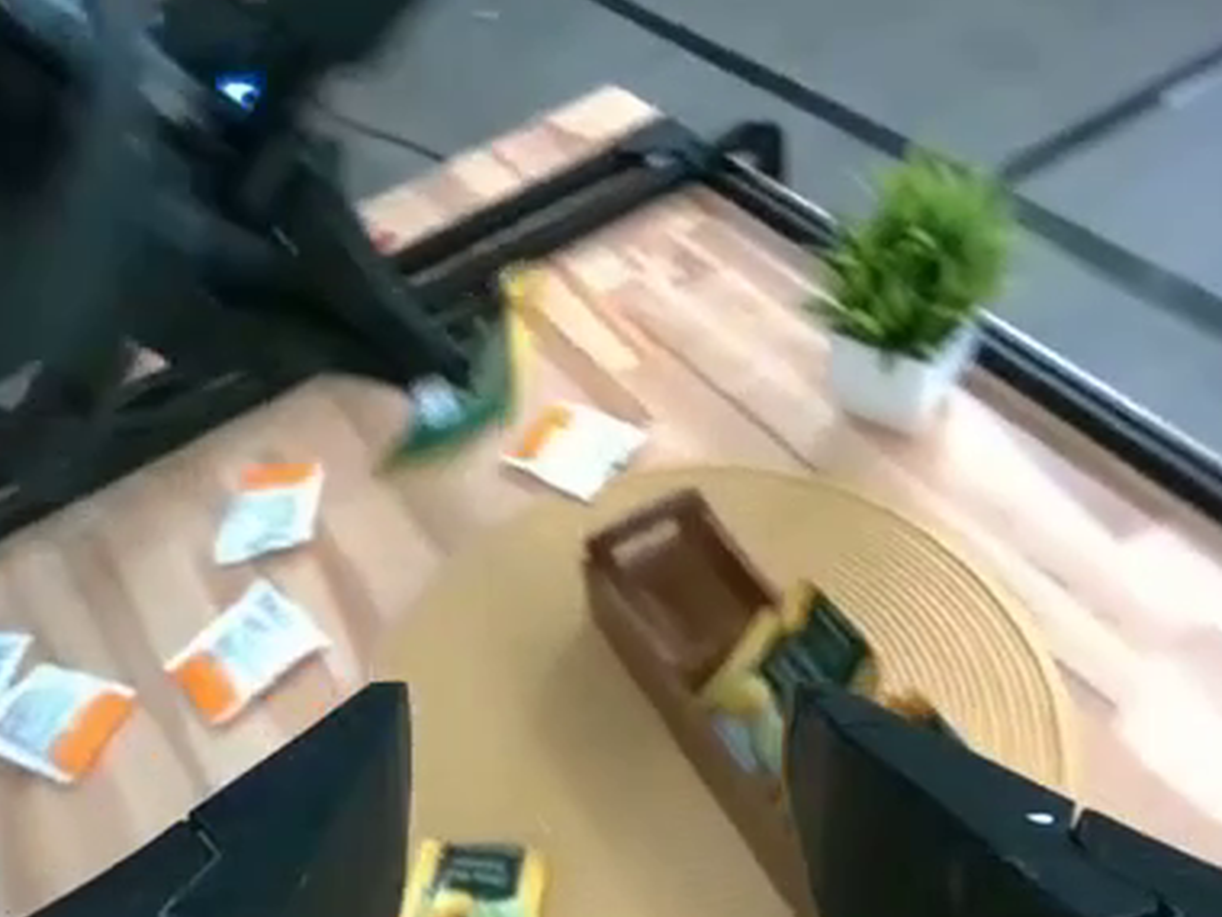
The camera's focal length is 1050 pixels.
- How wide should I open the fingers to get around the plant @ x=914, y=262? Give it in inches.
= 2.9
